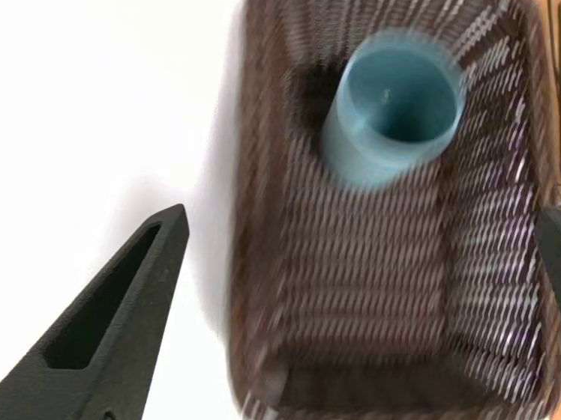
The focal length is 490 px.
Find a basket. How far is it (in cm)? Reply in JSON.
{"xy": [399, 341], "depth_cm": 38.0}
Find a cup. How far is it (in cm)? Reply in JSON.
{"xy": [392, 120], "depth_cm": 38.3}
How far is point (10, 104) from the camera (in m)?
0.365
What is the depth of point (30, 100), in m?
0.368
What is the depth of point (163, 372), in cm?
35.3
